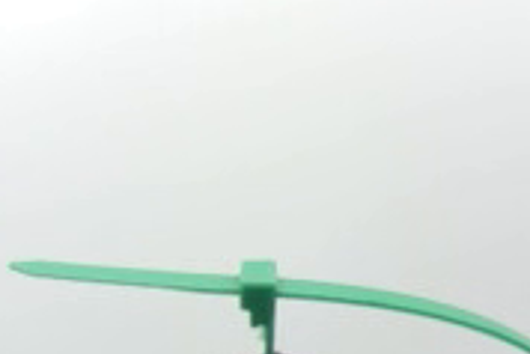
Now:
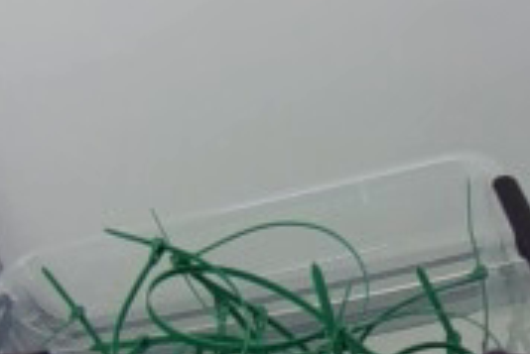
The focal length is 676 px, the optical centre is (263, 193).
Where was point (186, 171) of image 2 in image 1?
out of view
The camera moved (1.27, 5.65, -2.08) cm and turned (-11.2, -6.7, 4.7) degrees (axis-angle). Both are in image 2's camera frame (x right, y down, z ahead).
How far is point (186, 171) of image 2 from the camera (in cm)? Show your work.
Same point in image 1: out of view, so can't triangulate
Estimated depth ≈ 49.8 cm
